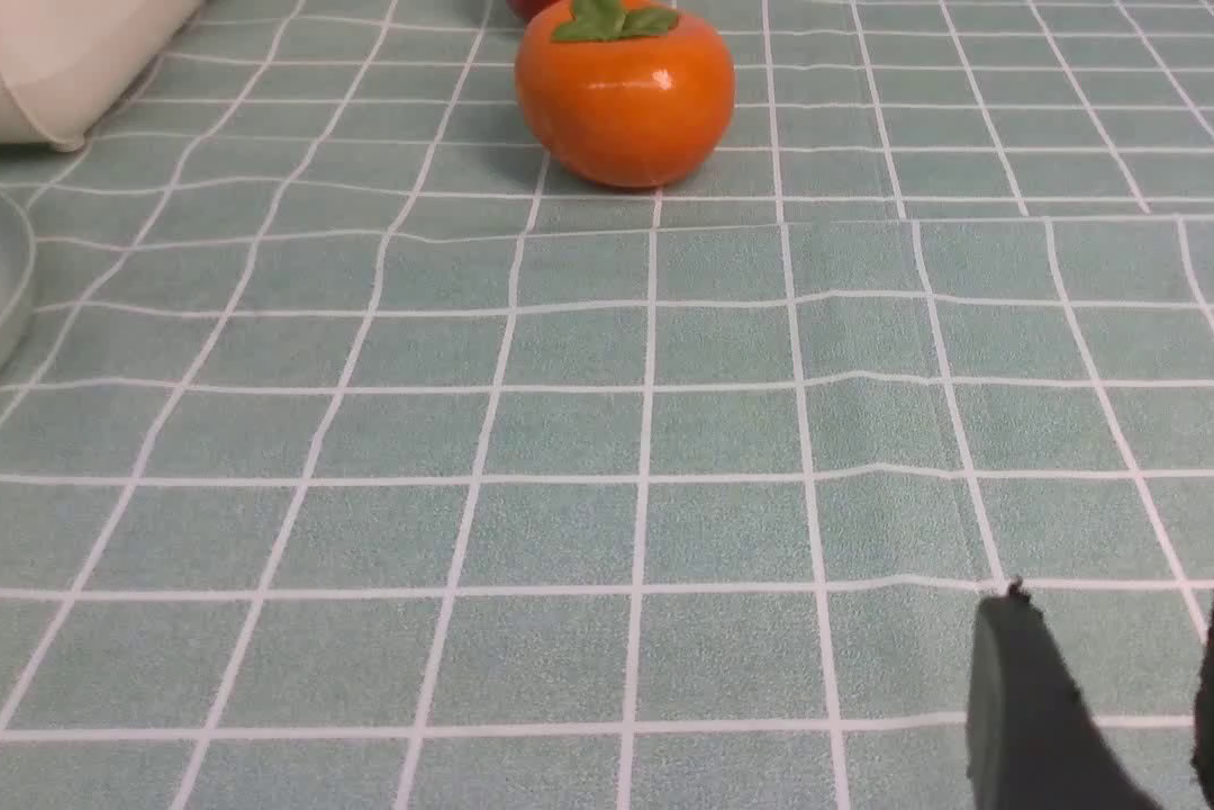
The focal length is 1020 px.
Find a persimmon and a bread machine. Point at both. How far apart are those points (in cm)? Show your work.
Persimmon: at (624, 91), depth ≈ 36.8 cm
Bread machine: at (62, 56), depth ≈ 39.1 cm
Offset in the image plane ≈ 21.9 cm
Depth offset = 39.1 − 36.8 = 2.3 cm
Distance = √(offset in the image plane² + depth offset²) = √(21.9² + 2.3²) = 22.0 cm
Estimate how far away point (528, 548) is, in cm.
27.7
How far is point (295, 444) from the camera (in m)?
0.305
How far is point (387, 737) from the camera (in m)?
0.236
